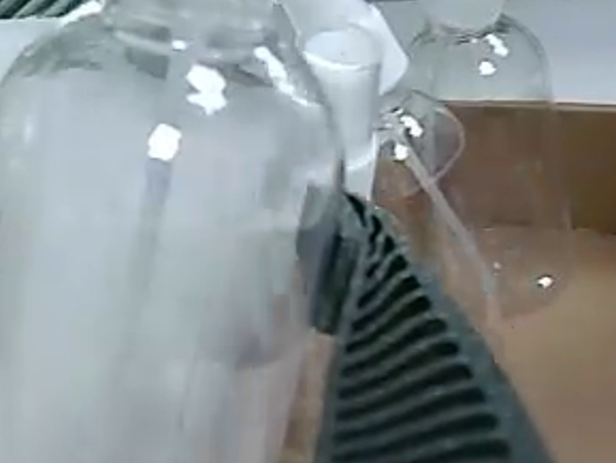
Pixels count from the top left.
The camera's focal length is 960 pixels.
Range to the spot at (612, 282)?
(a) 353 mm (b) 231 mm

(a) 353 mm

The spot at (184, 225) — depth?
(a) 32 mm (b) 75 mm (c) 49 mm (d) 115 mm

(d) 115 mm

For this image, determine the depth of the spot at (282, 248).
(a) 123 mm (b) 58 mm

(a) 123 mm

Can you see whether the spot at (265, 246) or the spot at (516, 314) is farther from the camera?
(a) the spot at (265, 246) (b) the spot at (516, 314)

(b) the spot at (516, 314)

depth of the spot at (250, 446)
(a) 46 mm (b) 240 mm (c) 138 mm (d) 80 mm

(c) 138 mm

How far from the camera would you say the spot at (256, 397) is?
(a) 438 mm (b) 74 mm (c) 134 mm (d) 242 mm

(c) 134 mm

